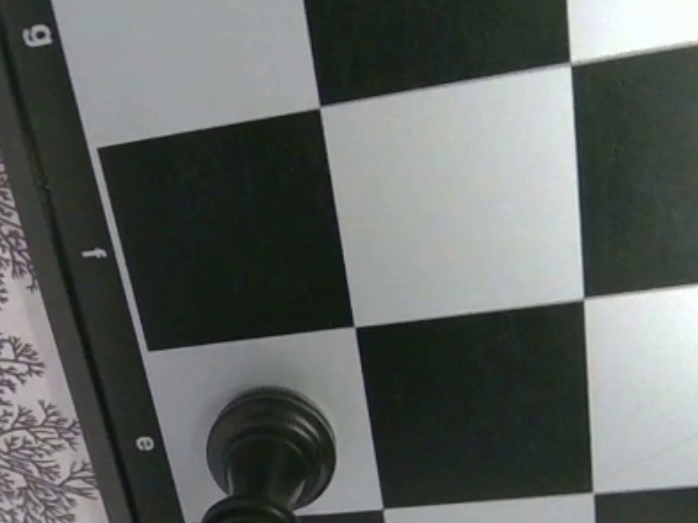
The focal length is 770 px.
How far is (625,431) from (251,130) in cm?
6.9

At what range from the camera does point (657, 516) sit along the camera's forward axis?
0.121 m

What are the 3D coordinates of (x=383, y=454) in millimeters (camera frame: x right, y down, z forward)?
(5, 30, 119)

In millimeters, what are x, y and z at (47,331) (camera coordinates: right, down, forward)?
(-54, 13, 133)

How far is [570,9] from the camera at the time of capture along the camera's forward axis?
0.099 m

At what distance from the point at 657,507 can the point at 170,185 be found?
87 mm

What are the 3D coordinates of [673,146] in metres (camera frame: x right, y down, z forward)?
(0.040, -0.014, 0.104)

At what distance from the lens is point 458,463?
0.391ft

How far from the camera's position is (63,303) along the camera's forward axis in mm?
112

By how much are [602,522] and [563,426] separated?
0.018 m

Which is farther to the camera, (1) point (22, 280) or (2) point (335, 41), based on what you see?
(1) point (22, 280)

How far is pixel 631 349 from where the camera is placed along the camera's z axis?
0.370ft

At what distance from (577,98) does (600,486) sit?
2.28 inches

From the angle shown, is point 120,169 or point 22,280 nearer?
point 120,169

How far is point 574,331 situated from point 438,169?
3.0cm

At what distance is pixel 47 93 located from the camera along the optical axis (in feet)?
0.338

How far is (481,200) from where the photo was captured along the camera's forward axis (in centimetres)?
10.7

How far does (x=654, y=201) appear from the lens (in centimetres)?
10.6

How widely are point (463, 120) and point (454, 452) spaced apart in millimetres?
50

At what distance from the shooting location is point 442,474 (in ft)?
0.394

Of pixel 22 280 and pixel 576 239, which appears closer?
pixel 576 239
